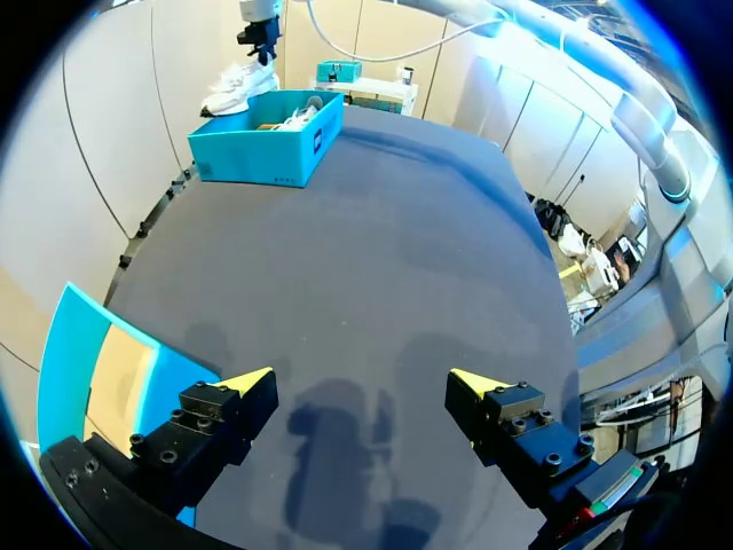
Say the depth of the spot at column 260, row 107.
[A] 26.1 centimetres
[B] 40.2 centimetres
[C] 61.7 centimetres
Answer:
C
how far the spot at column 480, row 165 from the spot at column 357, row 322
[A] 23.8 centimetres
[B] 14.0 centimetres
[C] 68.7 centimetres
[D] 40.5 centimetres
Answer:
C
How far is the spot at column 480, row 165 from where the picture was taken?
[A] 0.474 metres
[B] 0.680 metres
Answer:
B
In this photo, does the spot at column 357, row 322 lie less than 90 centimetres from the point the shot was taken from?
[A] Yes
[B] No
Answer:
A
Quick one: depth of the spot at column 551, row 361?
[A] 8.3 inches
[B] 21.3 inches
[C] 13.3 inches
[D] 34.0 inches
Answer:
C
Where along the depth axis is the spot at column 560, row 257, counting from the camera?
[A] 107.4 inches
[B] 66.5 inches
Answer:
B
